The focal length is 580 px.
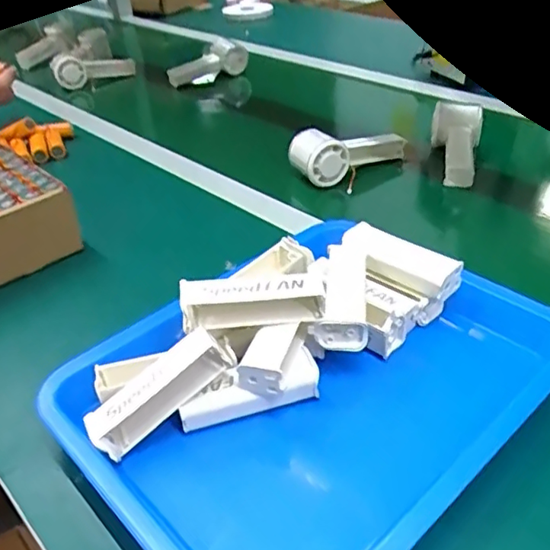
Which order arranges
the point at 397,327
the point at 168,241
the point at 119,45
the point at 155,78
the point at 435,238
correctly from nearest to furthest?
the point at 397,327, the point at 168,241, the point at 435,238, the point at 119,45, the point at 155,78

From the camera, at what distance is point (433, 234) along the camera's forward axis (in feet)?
4.137

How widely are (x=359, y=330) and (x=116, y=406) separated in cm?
17.7

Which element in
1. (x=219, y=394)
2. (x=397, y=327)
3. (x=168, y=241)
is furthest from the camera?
(x=168, y=241)

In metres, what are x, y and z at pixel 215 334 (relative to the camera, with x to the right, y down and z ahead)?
(-0.044, 0.043, 0.424)

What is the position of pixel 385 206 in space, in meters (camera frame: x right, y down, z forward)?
(0.225, -0.139, 1.183)

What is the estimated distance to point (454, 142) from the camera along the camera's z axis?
0.735 metres

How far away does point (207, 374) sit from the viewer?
39.5cm

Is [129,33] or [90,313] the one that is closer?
[90,313]

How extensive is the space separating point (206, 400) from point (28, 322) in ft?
1.142

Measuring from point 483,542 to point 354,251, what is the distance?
240mm

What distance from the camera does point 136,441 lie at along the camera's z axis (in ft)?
1.279

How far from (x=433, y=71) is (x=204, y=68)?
1.520 feet

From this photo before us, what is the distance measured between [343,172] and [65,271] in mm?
358

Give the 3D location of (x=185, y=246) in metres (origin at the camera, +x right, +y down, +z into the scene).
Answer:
(-0.122, -0.039, 0.787)

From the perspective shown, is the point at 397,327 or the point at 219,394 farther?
the point at 397,327

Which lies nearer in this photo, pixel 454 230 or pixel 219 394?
pixel 219 394

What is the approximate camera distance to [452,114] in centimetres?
79.2

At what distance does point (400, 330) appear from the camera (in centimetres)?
45.5

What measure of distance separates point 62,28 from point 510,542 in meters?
1.855

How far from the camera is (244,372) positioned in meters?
0.395

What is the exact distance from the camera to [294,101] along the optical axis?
152.2cm

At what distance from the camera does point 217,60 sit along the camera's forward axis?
3.929 ft
